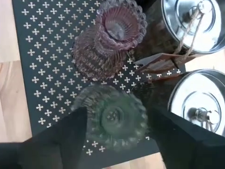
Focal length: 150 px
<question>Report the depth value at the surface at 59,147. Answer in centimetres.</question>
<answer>5.8 cm</answer>
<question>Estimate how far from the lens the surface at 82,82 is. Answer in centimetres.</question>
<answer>18.7 cm</answer>
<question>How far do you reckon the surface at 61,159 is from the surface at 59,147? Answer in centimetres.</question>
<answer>0.5 cm</answer>
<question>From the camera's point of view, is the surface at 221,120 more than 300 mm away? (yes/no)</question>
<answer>no</answer>
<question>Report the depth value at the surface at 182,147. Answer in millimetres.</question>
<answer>69 mm</answer>
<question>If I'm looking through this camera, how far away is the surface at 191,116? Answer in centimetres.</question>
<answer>12.6 cm</answer>
